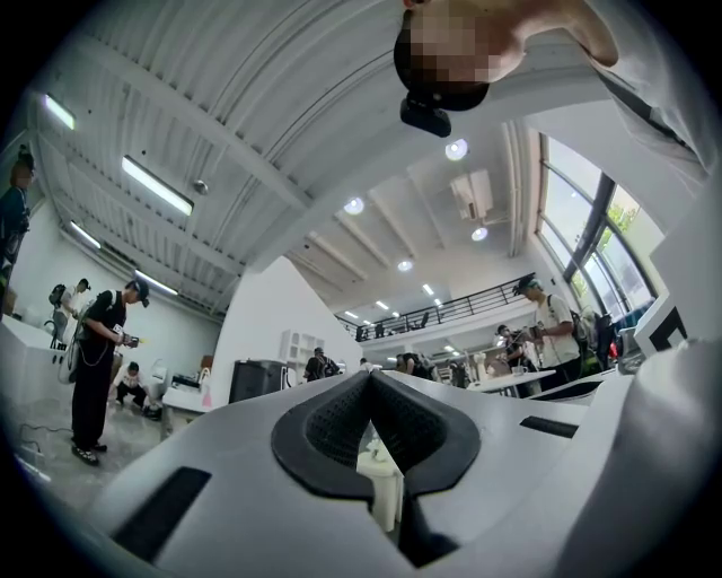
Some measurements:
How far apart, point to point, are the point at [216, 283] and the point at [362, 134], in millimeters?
4047 mm

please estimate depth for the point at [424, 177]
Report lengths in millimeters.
4243 mm

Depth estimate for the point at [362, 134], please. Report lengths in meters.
1.208 m

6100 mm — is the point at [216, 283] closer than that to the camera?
yes

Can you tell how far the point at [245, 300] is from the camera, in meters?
2.313 m

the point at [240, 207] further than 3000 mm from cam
no

